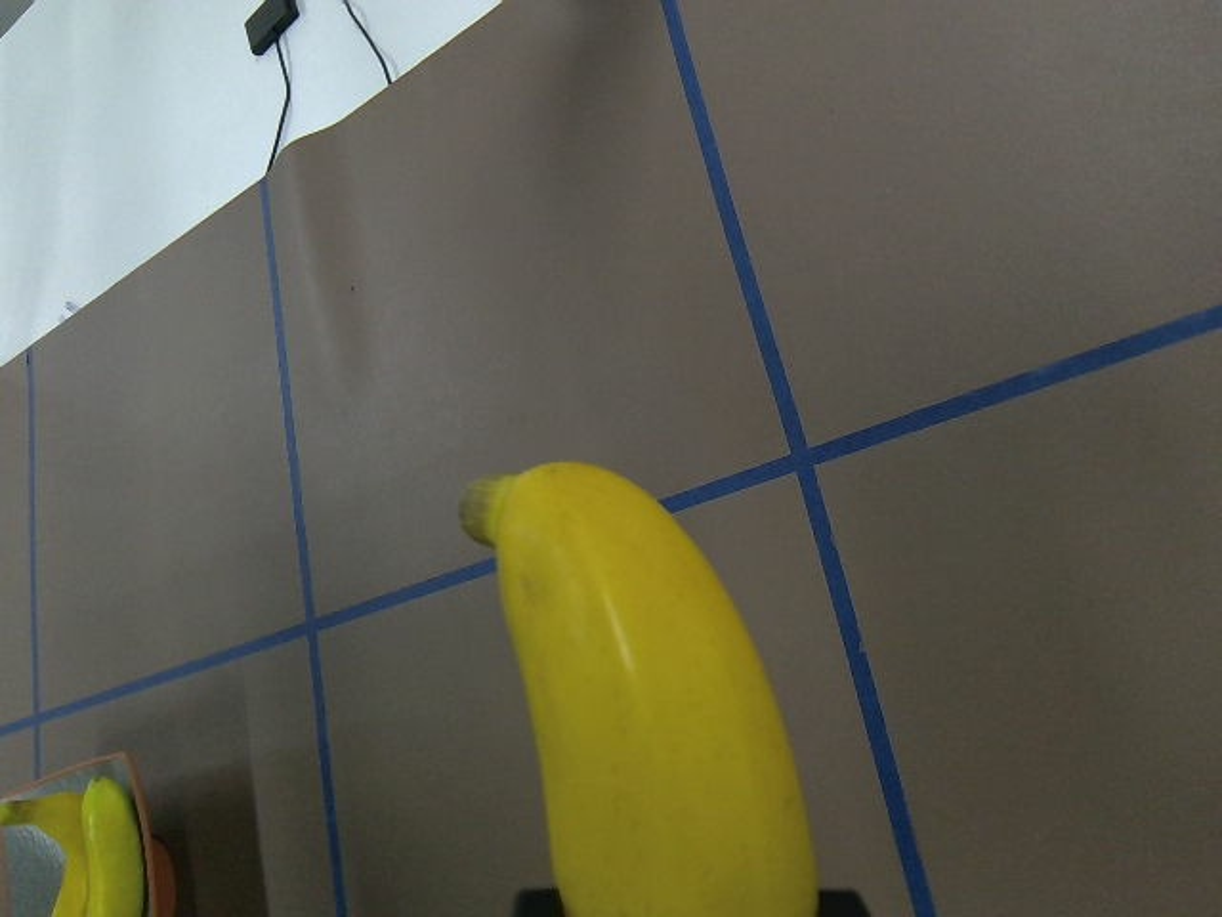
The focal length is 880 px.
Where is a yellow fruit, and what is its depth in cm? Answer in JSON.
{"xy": [676, 810], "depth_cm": 12.9}
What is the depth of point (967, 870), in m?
0.410
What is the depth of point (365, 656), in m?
0.633
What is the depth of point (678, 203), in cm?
54.6
